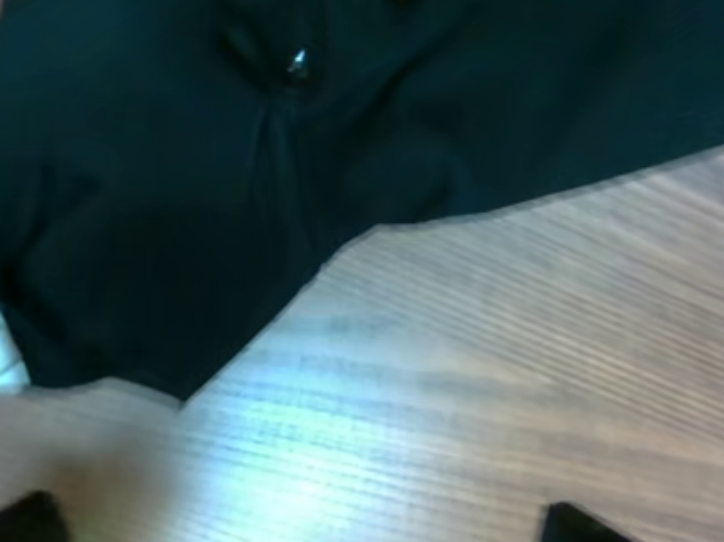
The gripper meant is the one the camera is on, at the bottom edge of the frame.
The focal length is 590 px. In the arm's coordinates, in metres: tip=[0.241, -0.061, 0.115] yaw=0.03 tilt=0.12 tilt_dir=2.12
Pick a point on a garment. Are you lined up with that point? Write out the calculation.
Garment: at (139, 152)
Spot straight below the gripper: (323, 294)
Gap right in the image ~ -0.062 m
Gap up in the image ~ 0.050 m
Image right, in the arm's axes = (cos(yaw), sin(yaw)) = (cos(0.03), sin(0.03)) = (1.000, 0.030)
Image up, in the arm's axes = (-sin(yaw), cos(yaw)) = (-0.030, 1.000)
Move = gap right * image right + gap up * image up = -0.062 * (1.000, 0.030) + 0.050 * (-0.030, 1.000) = (-0.064, 0.048) m
Target = tip + move = (0.241, -0.061) + (-0.064, 0.048) = (0.177, -0.013) m
Distance to move = sqrt((-0.064)**2 + 0.048**2) = 0.080 m
Lined up (within 0.02 m)? 0.080 >= 0.02, so no
